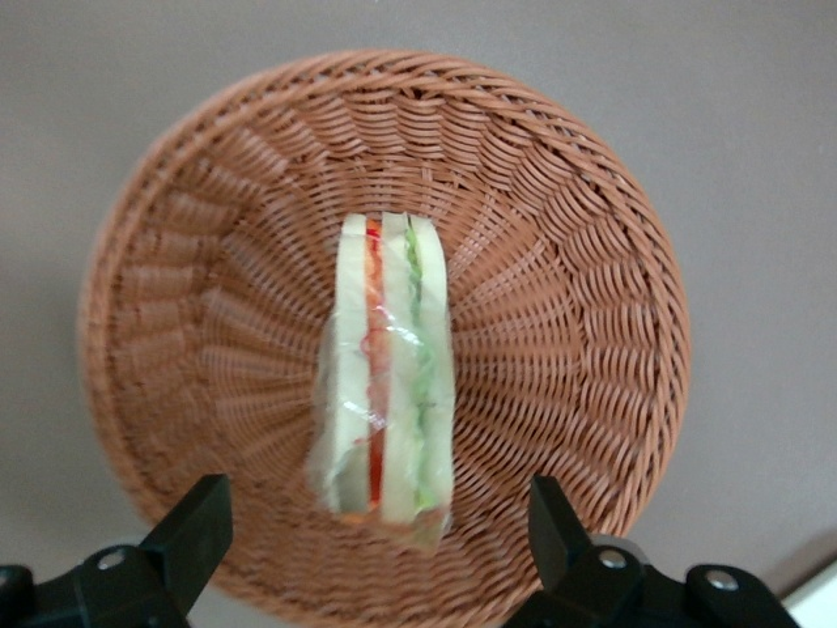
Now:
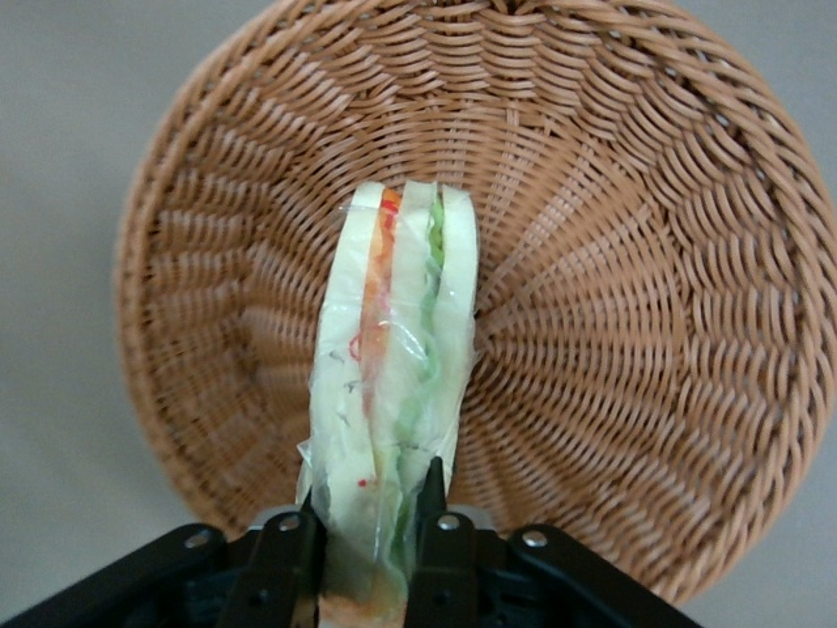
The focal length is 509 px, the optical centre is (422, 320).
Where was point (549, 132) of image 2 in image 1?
[458, 185]
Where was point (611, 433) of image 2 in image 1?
[529, 432]
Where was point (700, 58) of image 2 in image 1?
[564, 133]
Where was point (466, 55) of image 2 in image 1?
[384, 127]
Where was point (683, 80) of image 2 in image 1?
[553, 149]
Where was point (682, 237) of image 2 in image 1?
[569, 266]
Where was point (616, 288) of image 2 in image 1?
[522, 310]
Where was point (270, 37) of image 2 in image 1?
[217, 119]
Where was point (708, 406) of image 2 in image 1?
[602, 401]
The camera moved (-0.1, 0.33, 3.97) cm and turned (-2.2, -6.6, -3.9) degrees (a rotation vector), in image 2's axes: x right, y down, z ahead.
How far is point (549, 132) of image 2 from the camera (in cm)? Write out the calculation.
Same point in image 1: (458, 185)
Lens distortion: small
Without the rotation = (458, 185) rotated by (2.2, 6.6, 3.9) degrees = (528, 166)
Parallax in y = 166 - 132 = 34 px
Pixels from centre = 166 - 320 = -154 px
Depth = (focal length * move down - pixels from centre * move ahead) / parallax = (509 * 0.33 - (-154) * 3.97) / 34 = (167.97 - (-611.38)) / 34 = 779.35 / 34 = 22.9 cm
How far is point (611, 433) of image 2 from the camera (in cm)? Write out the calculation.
Same point in image 1: (529, 432)
Lens distortion: small
Without the rotation = (529, 432) rotated by (2.2, 6.6, 3.9) degrees = (583, 424)
Parallax in x = 583 - 611 = -28 px
Pixels from centre = 583 - 422 = 161 px
Depth = (focal length * move right - pixels from centre * move ahead) / parallax = (509 * (-0.1) - 161 * 3.97) / (-28) = (-50.9 - 639.17) / (-28) = -690.07 / (-28) = 24.6 cm
